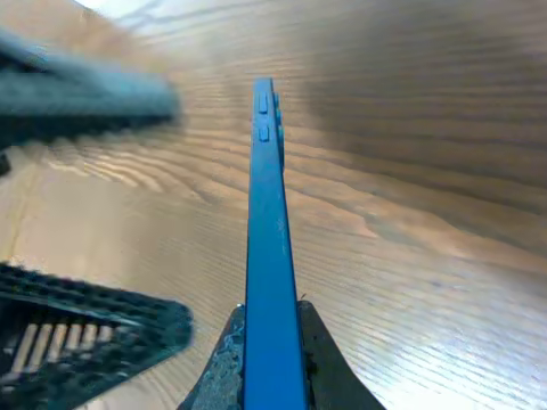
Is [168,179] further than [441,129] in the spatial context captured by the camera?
Yes

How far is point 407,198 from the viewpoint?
210 mm

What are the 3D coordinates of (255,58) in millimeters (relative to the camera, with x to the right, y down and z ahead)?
(-16, -133, 334)

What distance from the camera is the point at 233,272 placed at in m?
0.289

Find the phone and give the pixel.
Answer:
(264,194)

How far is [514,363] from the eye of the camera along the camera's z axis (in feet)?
0.530

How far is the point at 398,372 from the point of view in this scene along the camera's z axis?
0.630 ft

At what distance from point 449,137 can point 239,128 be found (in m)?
0.178

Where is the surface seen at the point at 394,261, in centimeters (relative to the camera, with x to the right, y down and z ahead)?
(6.7, 3.1, 20.7)

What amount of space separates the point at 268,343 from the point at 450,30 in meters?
0.221

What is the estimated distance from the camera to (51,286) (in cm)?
11.8

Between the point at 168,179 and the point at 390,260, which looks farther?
the point at 168,179

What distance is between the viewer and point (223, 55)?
371 millimetres

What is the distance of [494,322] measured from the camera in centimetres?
17.0

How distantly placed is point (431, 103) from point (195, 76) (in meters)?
0.268

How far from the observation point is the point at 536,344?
6.23 inches

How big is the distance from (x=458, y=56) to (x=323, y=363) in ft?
0.670
